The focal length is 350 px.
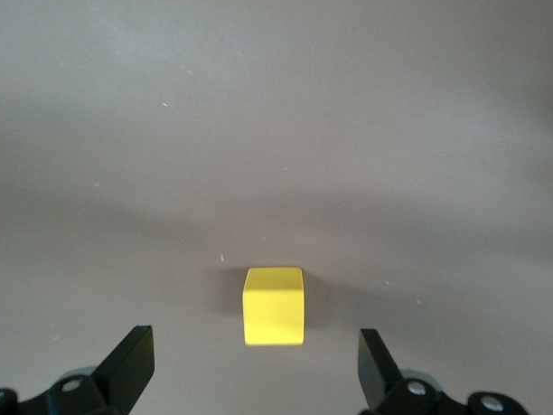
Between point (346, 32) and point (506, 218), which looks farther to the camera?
point (506, 218)

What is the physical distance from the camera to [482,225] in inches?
12.11

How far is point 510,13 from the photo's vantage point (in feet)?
0.877

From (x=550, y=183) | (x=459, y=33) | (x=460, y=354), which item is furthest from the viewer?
(x=460, y=354)

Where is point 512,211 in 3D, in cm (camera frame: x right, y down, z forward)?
(20.9, 0.3, 30.3)

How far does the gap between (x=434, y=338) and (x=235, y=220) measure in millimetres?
224

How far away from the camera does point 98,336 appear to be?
349 mm

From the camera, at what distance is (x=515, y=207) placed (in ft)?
0.993

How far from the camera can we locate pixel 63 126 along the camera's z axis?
301 millimetres

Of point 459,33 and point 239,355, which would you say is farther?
point 239,355

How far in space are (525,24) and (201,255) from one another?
32.8 centimetres

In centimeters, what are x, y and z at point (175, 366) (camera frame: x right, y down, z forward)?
(-10.2, 16.1, 35.3)

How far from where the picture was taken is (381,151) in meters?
0.296

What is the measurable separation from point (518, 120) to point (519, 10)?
0.275 ft

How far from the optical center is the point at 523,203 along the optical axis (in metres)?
0.302

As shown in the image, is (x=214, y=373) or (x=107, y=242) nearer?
(x=107, y=242)

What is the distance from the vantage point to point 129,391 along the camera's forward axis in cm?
12.7

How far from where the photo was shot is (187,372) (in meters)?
0.354

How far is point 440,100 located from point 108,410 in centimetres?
29.9

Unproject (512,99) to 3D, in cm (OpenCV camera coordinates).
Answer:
(19.4, -8.8, 28.2)

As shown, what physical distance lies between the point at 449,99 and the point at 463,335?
0.223 m

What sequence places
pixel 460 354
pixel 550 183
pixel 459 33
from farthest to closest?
pixel 460 354 → pixel 550 183 → pixel 459 33

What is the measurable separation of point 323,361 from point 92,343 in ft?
0.760
